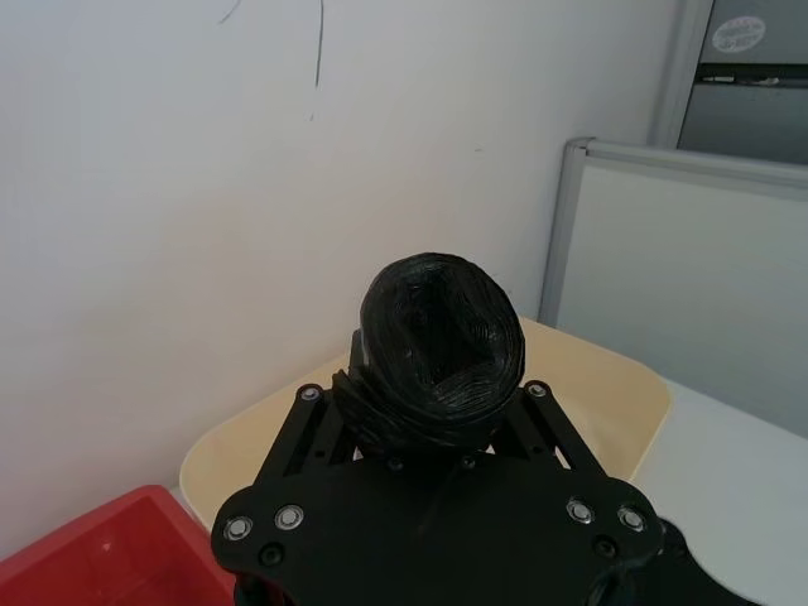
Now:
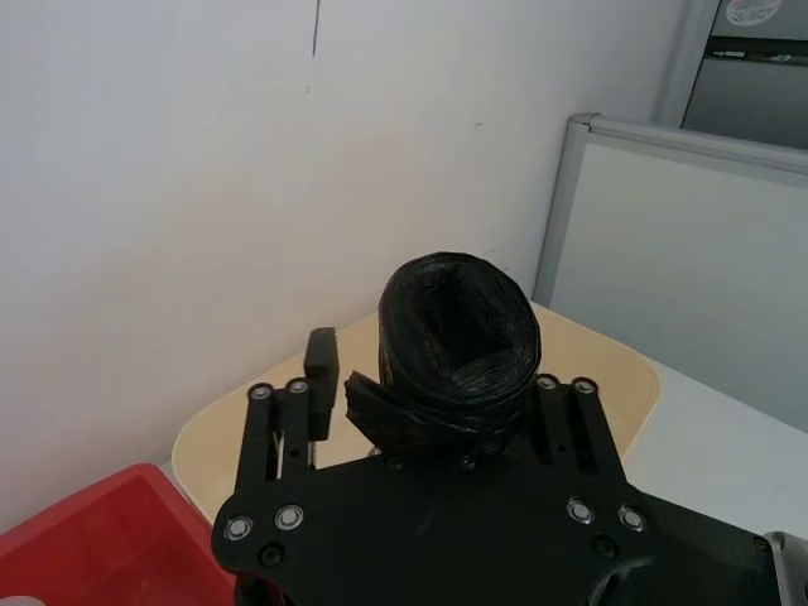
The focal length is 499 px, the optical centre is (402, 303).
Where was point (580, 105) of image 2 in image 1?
[577, 129]
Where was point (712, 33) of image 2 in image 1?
[701, 60]
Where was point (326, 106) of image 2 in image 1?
[329, 131]
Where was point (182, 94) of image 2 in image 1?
[191, 119]
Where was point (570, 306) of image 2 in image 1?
[575, 327]
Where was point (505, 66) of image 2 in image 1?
[502, 92]
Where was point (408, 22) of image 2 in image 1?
[407, 50]
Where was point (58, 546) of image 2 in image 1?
[64, 569]
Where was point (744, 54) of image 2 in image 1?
[733, 79]
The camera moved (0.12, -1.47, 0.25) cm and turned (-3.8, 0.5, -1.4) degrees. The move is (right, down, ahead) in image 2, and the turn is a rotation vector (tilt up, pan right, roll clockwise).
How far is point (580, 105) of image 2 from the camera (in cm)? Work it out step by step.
In image 1: (577, 129)
Lens distortion: small
Corrected for the turn = (577, 129) rotated by (3.8, -0.5, 1.4) degrees = (581, 96)
Shift in y = 96 - 105 = -9 px, too small to triangulate
Depth: about 79.2 cm
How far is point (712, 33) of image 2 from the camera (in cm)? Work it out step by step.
In image 1: (701, 60)
Lens distortion: small
Corrected for the turn = (701, 60) rotated by (3.8, -0.5, 1.4) degrees = (712, 27)
Shift in y = 27 - 33 = -6 px, too small to triangulate
Depth: about 98.2 cm
